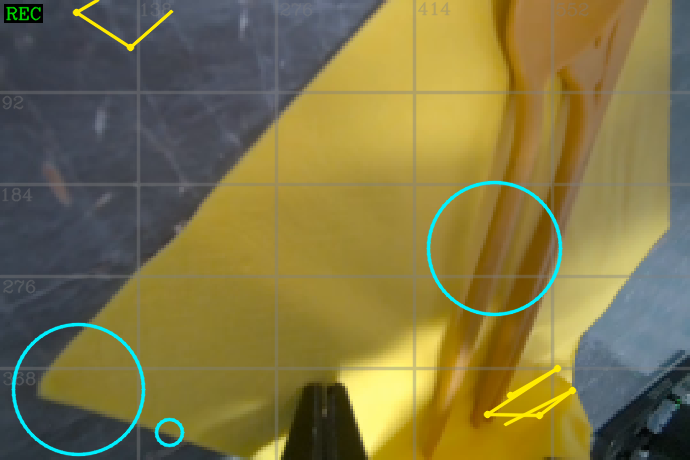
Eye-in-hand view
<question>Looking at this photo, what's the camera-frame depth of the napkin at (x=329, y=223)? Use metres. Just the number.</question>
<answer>0.078</answer>
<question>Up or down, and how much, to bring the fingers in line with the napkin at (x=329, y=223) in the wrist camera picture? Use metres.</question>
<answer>up by 0.052</answer>
